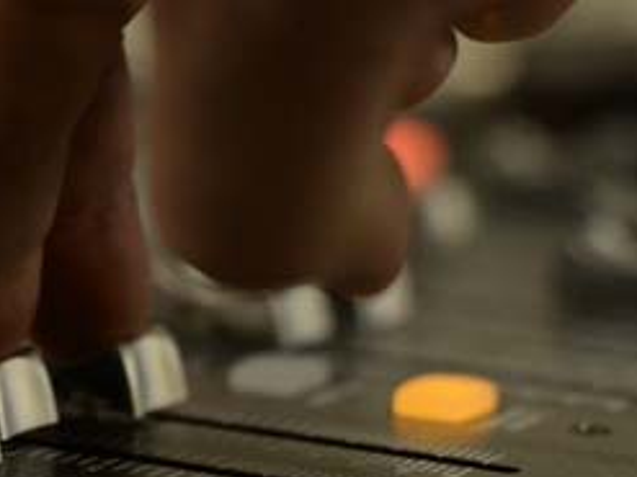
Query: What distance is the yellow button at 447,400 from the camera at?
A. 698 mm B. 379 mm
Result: B. 379 mm
